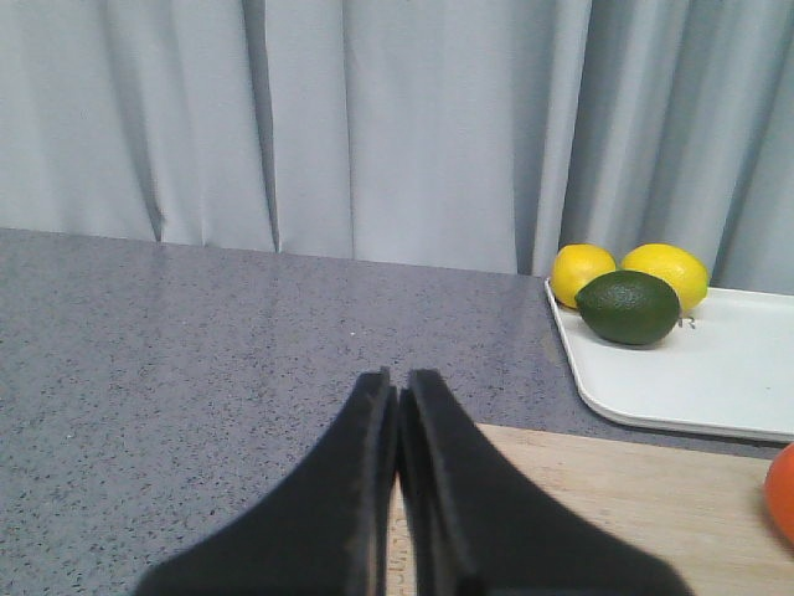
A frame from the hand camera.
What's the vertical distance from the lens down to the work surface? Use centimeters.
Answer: 25.6
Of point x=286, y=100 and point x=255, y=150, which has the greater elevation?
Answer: point x=286, y=100
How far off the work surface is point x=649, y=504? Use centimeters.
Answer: 1.6
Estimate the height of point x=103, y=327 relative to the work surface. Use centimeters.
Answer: 0.0
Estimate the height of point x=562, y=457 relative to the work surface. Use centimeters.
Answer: 1.7
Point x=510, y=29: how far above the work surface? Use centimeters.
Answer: 25.8
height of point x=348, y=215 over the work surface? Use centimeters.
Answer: 5.3
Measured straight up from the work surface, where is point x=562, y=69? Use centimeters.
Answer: 22.4
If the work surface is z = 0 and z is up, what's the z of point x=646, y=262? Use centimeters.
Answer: 5.5
